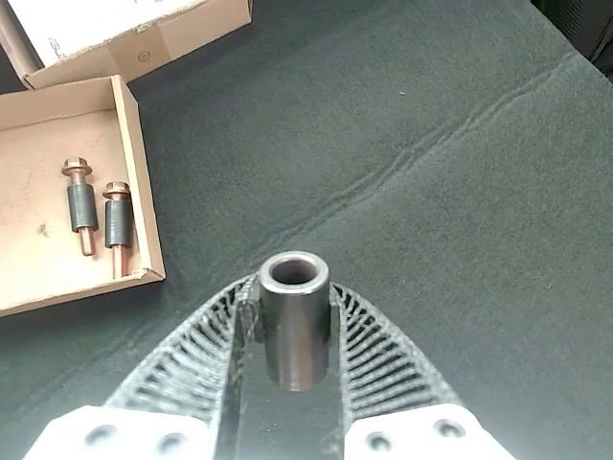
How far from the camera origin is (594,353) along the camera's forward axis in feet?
1.029

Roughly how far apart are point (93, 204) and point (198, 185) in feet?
0.256

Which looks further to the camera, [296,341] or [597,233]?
[597,233]

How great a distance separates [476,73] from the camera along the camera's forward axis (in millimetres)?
379

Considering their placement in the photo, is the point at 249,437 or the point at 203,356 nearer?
the point at 203,356

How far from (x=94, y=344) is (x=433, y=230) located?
0.264 meters

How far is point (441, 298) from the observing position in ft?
1.062

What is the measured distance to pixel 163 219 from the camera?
338mm

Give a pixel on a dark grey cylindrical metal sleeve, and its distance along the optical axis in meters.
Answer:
[295, 335], 0.119 meters

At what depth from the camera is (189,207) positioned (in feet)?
1.119

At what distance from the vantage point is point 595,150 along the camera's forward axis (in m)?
0.359

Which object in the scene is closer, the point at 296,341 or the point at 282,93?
the point at 296,341

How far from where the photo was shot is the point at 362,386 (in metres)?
0.089

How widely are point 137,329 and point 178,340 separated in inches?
9.42

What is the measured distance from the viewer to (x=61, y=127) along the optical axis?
35.1 cm

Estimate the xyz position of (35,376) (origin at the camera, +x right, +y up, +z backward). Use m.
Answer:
(-0.186, -0.106, -0.304)

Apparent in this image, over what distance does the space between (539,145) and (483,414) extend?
0.217m

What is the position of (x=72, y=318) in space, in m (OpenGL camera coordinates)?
(-0.166, -0.069, -0.315)
